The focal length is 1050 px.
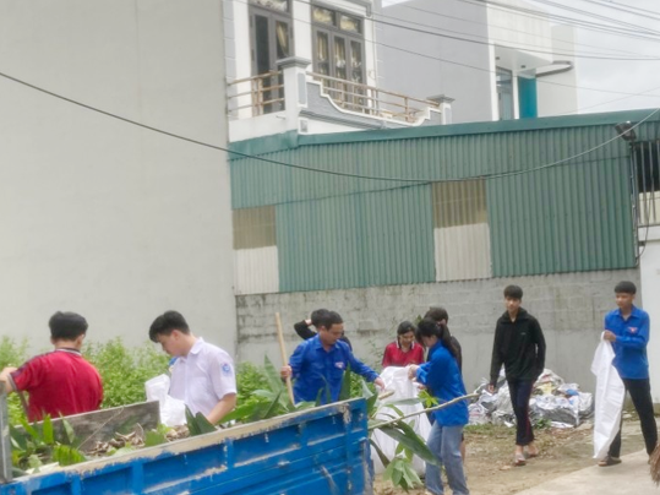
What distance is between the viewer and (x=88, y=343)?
2037 cm

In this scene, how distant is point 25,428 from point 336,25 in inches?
691

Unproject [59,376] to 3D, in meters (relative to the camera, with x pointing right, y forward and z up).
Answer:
(-1.45, 5.76, -0.70)

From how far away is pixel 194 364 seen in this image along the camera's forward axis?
6.17 metres

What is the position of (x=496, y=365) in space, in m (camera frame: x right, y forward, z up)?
(1.66, 10.39, -1.18)

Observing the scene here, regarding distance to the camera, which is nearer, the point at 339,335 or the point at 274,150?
the point at 339,335

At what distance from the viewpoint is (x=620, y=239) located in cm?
1384

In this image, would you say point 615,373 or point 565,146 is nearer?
point 615,373

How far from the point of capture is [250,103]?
19.0 metres

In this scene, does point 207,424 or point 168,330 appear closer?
point 207,424

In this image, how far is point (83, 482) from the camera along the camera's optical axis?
11.5 ft

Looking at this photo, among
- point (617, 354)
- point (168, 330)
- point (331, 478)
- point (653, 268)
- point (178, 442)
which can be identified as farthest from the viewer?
point (653, 268)

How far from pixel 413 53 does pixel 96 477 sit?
24.6 metres

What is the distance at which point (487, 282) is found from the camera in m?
15.0

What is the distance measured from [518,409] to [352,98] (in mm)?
12010

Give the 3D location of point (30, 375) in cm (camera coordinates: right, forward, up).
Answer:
(-160, 574, -69)

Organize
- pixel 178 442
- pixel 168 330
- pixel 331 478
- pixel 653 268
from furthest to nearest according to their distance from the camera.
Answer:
1. pixel 653 268
2. pixel 168 330
3. pixel 331 478
4. pixel 178 442

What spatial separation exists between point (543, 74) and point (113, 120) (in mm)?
13022

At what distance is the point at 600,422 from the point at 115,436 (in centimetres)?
579

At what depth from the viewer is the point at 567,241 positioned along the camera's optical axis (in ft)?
47.0

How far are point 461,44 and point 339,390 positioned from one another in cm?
1963

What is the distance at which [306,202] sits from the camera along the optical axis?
670 inches

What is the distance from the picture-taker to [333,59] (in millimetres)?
21246
